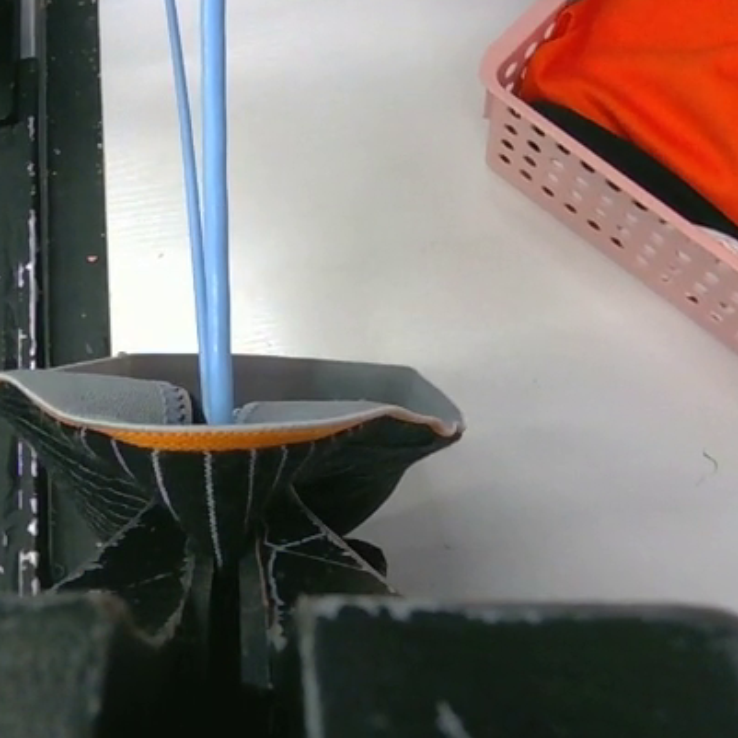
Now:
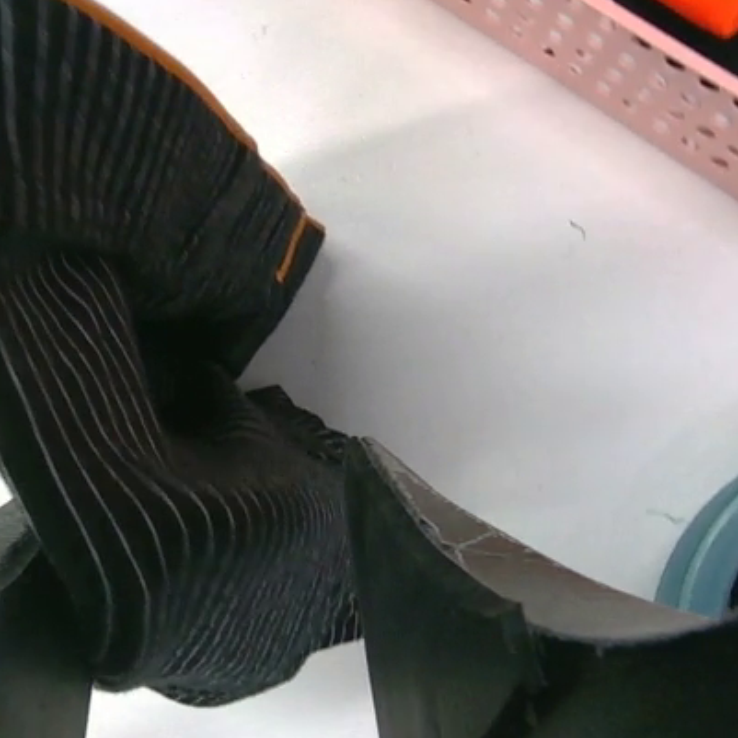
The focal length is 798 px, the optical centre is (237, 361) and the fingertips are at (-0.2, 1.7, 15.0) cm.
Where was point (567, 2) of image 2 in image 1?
[715, 264]
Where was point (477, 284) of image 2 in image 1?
[604, 496]
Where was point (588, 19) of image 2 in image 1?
[733, 280]
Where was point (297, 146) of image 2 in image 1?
[450, 348]
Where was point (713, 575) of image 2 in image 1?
out of view
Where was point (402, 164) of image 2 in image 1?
[540, 375]
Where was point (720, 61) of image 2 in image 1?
out of view
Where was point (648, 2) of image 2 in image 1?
out of view
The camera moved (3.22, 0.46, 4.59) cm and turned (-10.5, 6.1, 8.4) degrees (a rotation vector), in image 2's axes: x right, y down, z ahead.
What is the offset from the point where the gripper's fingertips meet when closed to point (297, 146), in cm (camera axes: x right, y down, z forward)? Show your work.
Same point in image 1: (450, 348)
Lens distortion: small
Without the rotation = (450, 348) rotated by (10.5, -6.1, -8.4) degrees = (350, 177)
Parallax in x = 350 - 297 = 53 px
Pixels from centre = 350 - 237 = 113 px
Depth = (focal length × move right - pixels from centre × move ahead) / parallax = (798 × 3.22 - 113 × 4.59) / 53 = (2569.56 - 518.67) / 53 = 2050.89 / 53 = 38.7 cm
Right of the camera = (x - centre x) × depth / focal length = (297 - 237) × 38.7 / 798 = 2.9 cm
Down from the camera = (y - centre y) × depth / focal length = (146 - 361) × 38.7 / 798 = -10.4 cm
From the fingertips = (right, down, depth) - fingertips = (2.9, -10.4, 38.7) - (-0.2, 1.7, 15.0) = (3.1, -12.1, 23.7) cm
Between the fingers? no
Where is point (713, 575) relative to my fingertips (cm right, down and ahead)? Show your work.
Same point in image 1: out of view, so can't triangulate
Depth by eye ≈ 27.5 cm
Right of the camera ≈ 16.6 cm
Down from the camera ≈ 7.4 cm
From the fingertips = (right, down, depth) - fingertips = (16.6, 7.4, 27.5) - (-0.2, 1.7, 15.0) = (16.8, 5.7, 12.5) cm
Between the fingers? no
